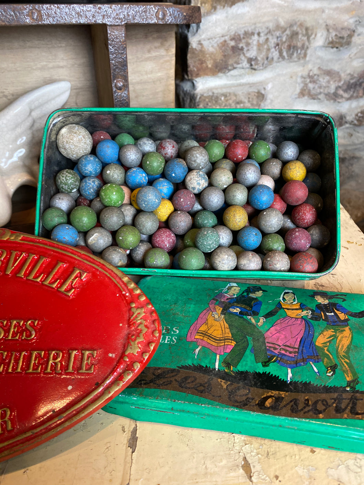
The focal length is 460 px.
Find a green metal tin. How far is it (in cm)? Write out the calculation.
Pixel: (248, 125)
Edges: (42, 142), (338, 176)
Size in the image = √((338 − 42)² + (176 − 142)²) = 298 px
True size ≈ 21.4 cm
Depth = focal length × true size / size in the image = 460 × 21.4 / 298 = 33.0 cm
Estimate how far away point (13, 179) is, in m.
0.363
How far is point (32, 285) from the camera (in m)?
0.261
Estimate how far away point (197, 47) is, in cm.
36.6
